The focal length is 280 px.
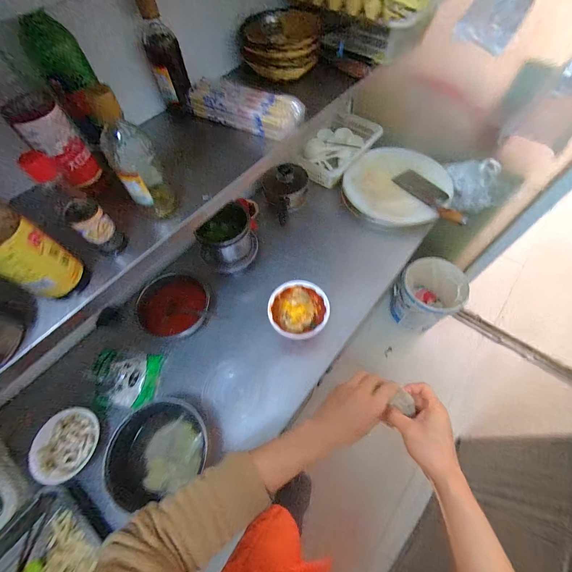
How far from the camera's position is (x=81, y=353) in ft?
2.645

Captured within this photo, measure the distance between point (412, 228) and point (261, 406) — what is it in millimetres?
734

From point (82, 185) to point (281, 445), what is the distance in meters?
0.520

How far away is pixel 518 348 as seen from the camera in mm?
1452

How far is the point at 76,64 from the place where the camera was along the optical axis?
0.445m

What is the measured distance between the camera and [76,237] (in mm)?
393

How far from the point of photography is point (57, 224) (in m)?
0.364

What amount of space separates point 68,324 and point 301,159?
0.864m

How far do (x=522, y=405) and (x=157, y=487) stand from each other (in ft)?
5.422

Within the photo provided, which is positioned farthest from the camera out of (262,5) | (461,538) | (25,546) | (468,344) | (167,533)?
(468,344)

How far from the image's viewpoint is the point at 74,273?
401 millimetres

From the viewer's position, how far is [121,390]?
27.56 inches

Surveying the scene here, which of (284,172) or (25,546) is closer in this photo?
(25,546)

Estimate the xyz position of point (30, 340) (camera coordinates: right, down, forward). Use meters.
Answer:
(-0.352, 0.075, 0.384)

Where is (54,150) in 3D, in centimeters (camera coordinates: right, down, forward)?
(-35.0, -20.6, 42.1)

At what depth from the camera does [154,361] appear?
2.419 feet

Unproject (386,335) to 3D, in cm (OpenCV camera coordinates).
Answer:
(53.6, 26.3, 148.0)

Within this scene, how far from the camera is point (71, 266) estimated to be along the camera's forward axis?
395 mm

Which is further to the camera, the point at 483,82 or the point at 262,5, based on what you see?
the point at 483,82

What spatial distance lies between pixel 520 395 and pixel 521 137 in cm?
122.6

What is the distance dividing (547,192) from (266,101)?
98.2cm

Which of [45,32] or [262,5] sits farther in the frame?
[262,5]

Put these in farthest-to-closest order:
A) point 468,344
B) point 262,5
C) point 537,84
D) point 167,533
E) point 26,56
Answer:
point 468,344
point 537,84
point 262,5
point 26,56
point 167,533
